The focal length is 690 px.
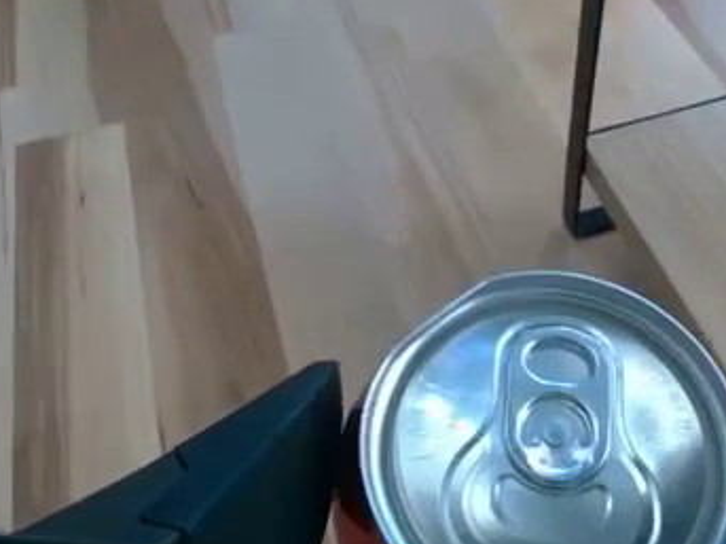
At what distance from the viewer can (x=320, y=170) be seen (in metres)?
0.297

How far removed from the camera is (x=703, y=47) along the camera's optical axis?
0.317 meters

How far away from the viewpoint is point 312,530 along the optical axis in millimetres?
91

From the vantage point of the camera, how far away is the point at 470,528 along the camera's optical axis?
0.086 m

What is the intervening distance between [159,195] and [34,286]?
0.057m

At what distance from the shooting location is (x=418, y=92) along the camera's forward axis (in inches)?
12.53

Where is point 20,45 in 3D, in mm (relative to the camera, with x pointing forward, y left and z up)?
(365, 162, 109)

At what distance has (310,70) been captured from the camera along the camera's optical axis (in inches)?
13.16

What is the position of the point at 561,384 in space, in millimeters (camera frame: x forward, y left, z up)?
(93, -28, -16)

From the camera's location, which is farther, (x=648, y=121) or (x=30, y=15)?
(x=30, y=15)

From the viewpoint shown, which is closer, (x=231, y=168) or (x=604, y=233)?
(x=604, y=233)

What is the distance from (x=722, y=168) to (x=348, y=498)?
0.601 ft

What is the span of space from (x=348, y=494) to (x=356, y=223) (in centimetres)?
18.9

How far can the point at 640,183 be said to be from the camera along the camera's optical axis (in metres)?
0.216

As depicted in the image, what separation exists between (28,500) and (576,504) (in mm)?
199

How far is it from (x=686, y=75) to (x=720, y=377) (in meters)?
0.264

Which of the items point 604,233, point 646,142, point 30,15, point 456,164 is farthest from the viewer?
point 30,15

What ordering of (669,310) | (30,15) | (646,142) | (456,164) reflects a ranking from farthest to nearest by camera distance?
(30,15), (456,164), (646,142), (669,310)

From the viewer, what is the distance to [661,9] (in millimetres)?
336

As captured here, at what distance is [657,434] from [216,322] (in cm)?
19.3

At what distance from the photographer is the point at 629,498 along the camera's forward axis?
8.5 cm

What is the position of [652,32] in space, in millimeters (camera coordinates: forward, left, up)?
(327, -146, 121)

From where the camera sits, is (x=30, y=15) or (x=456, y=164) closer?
(x=456, y=164)
